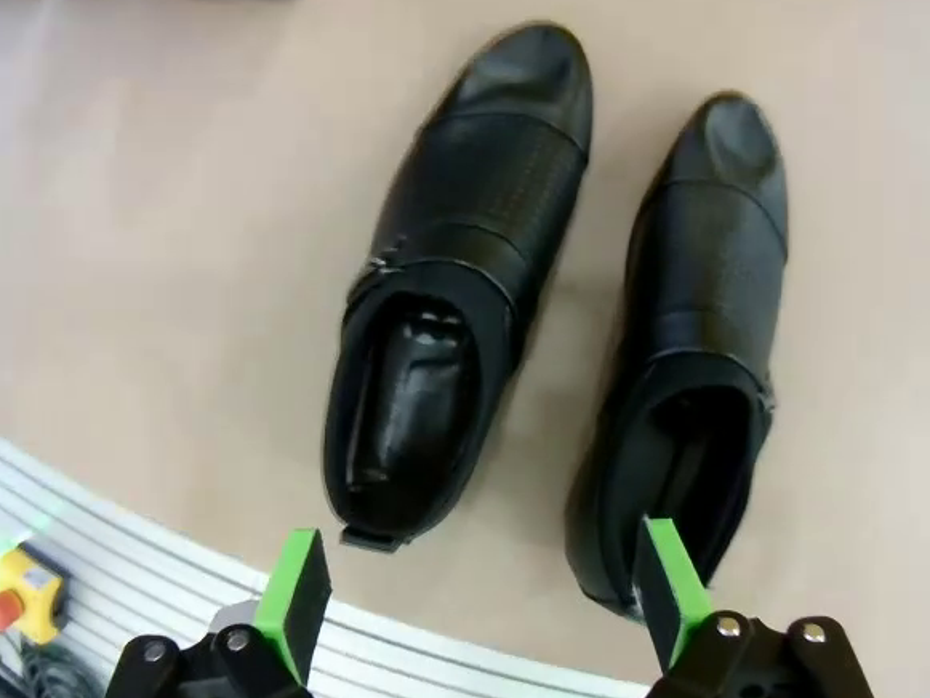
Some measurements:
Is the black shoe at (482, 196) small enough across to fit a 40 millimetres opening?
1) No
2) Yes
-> 1)
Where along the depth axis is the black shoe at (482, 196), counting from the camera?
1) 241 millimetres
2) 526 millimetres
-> 1)
